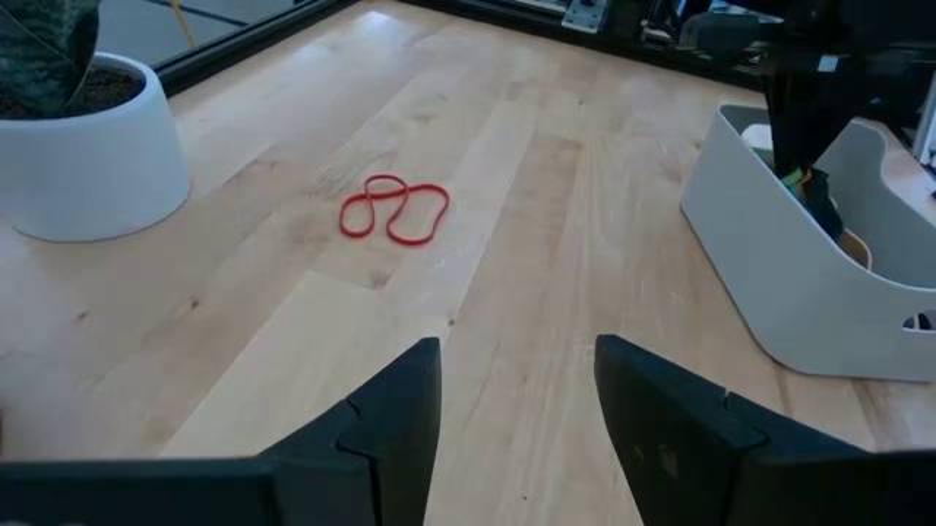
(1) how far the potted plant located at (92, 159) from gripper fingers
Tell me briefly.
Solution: The potted plant located at (92, 159) lies roughly 10.2 inches from the fingertips.
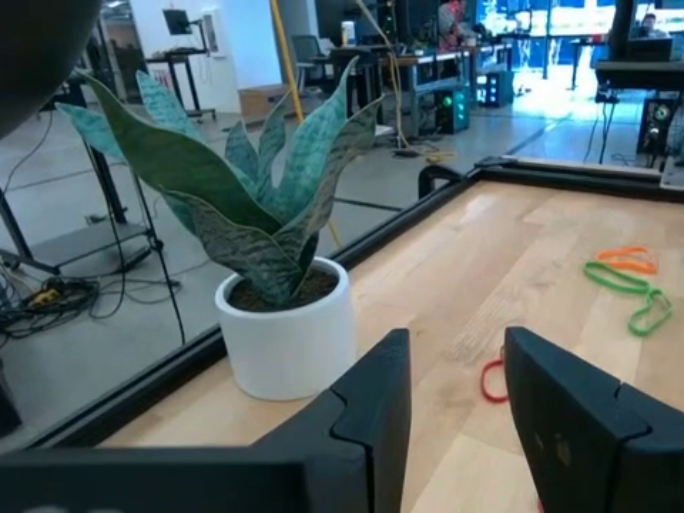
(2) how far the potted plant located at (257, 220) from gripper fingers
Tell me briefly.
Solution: The potted plant located at (257, 220) lies roughly 8.1 inches from the fingertips.
